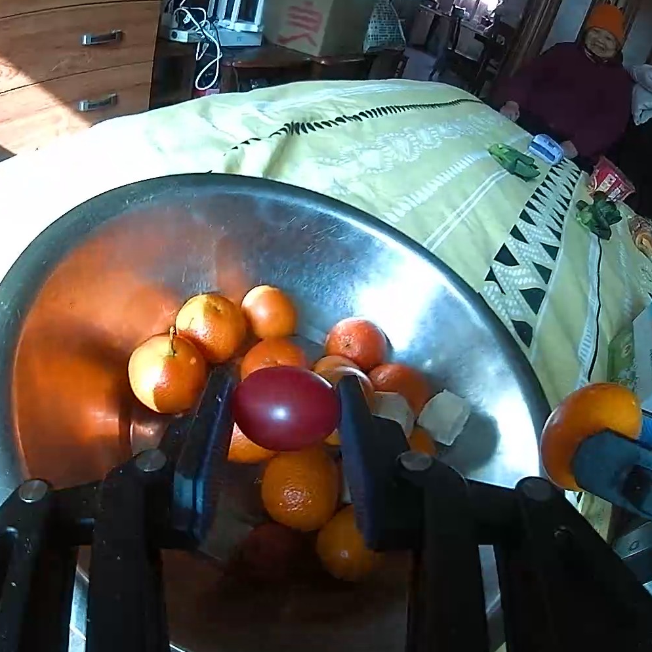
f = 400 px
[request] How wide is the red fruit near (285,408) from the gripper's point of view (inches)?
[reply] 1.1 inches
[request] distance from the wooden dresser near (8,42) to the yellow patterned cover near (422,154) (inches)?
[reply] 34.3 inches
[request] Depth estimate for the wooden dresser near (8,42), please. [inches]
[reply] 23.3 inches
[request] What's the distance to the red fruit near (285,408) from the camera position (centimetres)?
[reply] 9.4 centimetres
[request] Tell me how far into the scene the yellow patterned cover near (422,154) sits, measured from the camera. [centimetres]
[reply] 57.4 centimetres
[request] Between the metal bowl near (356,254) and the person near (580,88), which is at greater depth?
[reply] the person
